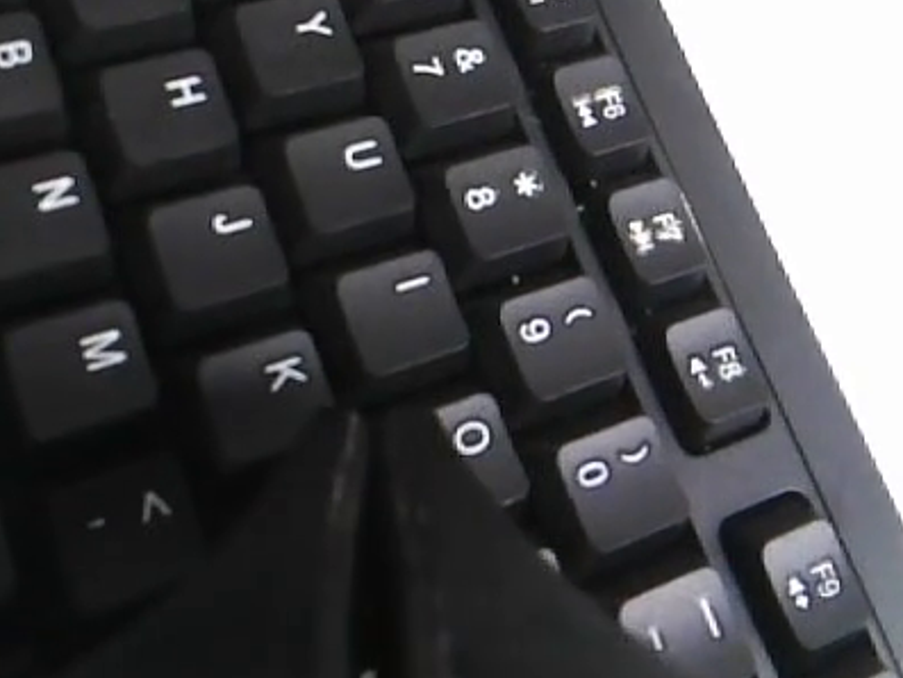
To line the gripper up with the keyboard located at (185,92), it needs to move 23mm left.
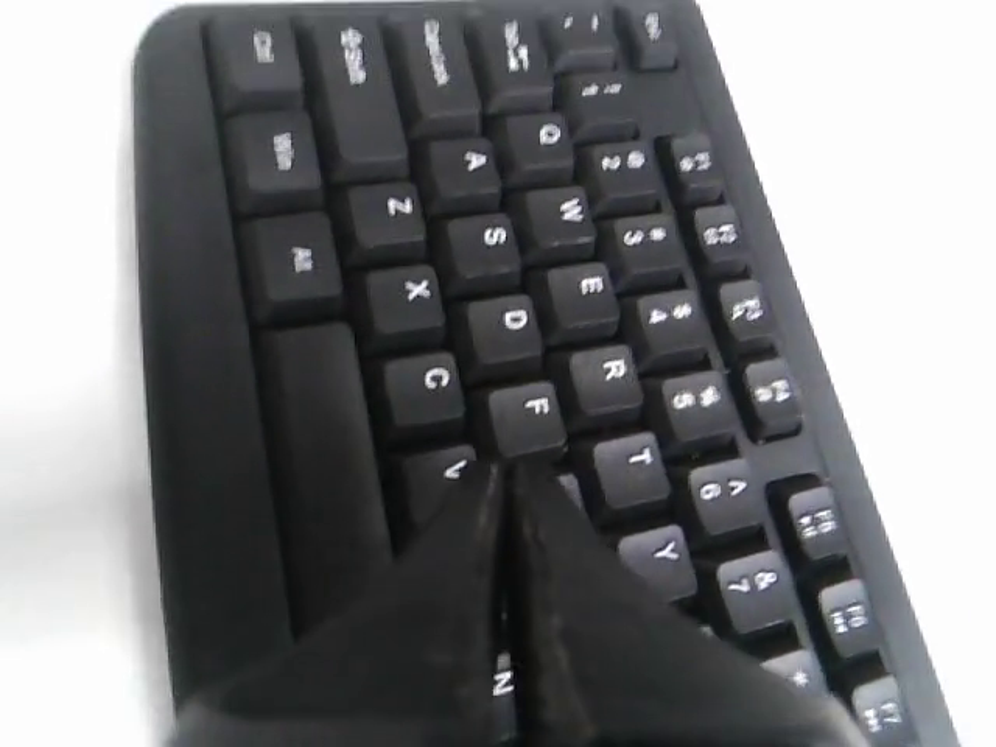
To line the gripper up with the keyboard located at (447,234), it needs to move 11mm left.
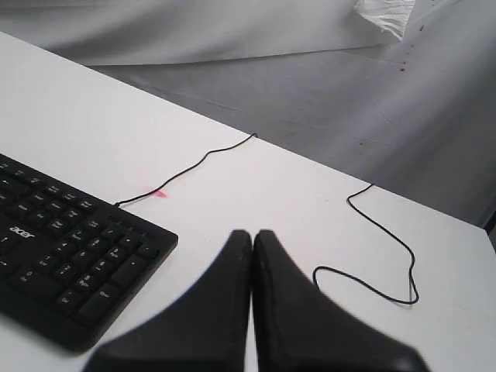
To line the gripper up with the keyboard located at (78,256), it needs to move 142mm left.
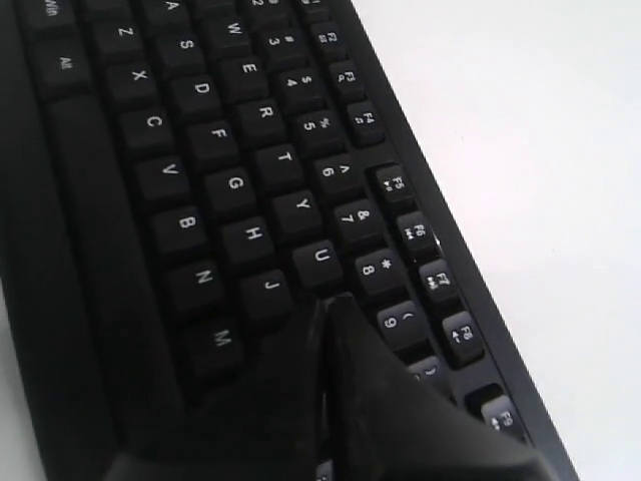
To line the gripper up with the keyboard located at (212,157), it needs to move 37mm left.
